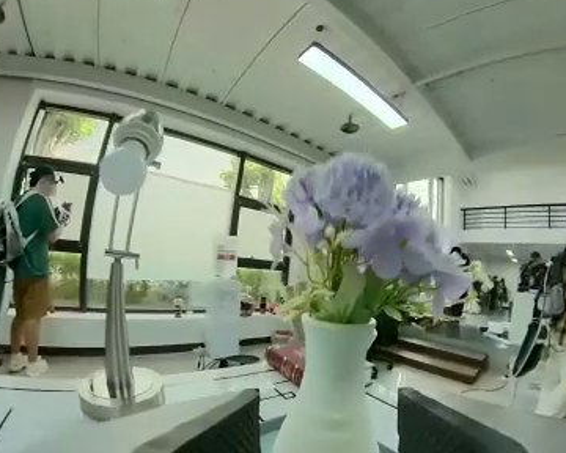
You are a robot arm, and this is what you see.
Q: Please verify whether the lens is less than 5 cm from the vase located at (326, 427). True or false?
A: False.
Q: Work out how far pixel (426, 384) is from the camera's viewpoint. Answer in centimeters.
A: 167.2
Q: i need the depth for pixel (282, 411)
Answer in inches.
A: 13.1
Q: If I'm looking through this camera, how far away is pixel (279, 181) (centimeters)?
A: 368.5
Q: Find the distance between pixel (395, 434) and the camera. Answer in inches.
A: 9.7
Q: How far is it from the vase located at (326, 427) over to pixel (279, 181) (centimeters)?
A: 366.1
